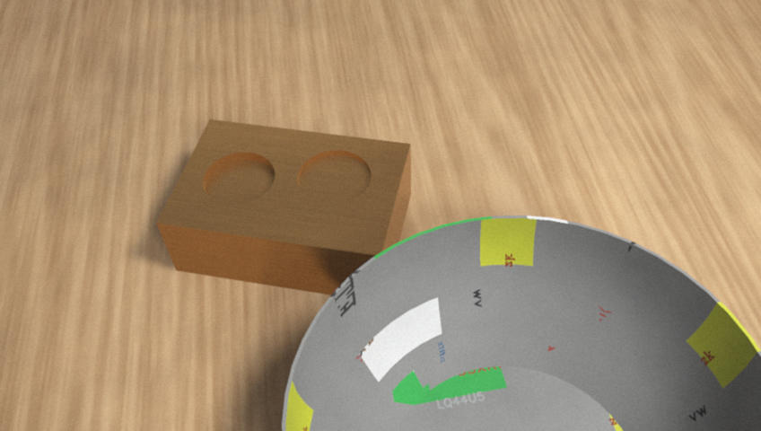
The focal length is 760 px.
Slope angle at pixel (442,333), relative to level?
About 54°.
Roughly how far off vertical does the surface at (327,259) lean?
About 0°.
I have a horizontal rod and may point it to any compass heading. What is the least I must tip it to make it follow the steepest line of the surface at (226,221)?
About 0°.
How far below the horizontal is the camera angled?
About 50°.
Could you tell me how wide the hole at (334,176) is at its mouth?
About 3 centimetres.
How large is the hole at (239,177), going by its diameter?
About 3 centimetres.
